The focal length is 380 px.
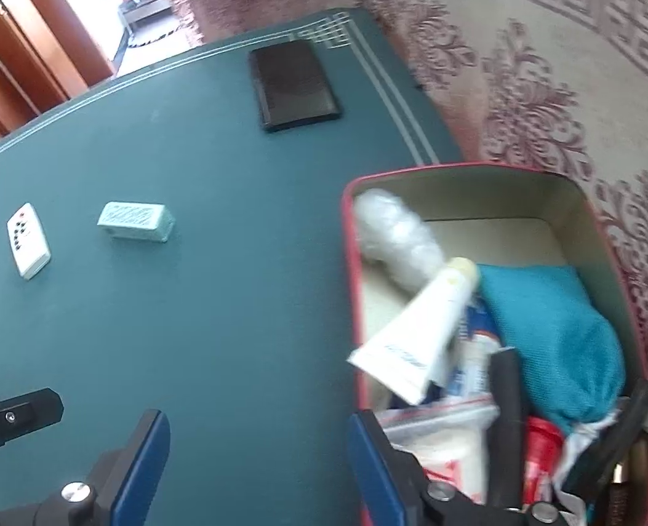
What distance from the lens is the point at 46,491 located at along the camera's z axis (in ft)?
0.633

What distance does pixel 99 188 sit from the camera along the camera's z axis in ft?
1.114

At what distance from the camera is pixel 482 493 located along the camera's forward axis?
132 millimetres

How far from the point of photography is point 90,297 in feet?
0.907

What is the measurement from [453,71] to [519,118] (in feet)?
0.304

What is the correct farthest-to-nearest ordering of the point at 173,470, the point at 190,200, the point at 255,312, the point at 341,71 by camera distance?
the point at 341,71 → the point at 190,200 → the point at 255,312 → the point at 173,470

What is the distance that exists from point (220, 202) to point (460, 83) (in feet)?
0.776

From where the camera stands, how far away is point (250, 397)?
8.89 inches

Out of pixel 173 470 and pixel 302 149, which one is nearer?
pixel 173 470

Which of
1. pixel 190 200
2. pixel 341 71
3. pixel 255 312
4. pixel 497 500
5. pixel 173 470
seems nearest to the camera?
pixel 497 500

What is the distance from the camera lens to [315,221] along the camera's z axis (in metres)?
0.285

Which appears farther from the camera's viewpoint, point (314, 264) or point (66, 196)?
point (66, 196)

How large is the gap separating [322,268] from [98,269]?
0.630 feet

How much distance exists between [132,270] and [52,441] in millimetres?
156

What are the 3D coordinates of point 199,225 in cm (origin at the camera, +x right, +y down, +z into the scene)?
(-9.8, -3.2, 29.7)

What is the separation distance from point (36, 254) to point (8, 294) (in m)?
0.059

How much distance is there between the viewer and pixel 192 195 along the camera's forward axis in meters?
0.313

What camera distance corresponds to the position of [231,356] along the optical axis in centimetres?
24.0

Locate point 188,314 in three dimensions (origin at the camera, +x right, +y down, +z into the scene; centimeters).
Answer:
(-9.6, 3.5, 25.9)

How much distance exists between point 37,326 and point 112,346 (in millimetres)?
96

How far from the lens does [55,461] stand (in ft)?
0.679

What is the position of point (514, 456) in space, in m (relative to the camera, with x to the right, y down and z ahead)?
(0.086, 0.078, 0.135)

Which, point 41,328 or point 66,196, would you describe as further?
point 66,196
